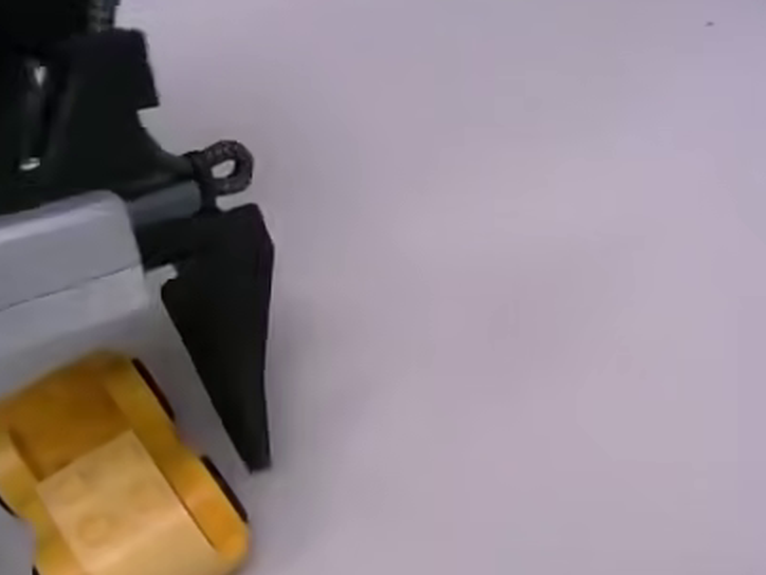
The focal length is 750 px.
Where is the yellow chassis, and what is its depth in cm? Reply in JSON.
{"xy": [46, 426], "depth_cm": 23.7}
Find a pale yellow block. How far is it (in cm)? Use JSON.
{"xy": [141, 532], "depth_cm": 21.1}
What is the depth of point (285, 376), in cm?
28.2
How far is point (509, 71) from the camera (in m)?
0.38
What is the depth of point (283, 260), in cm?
30.9
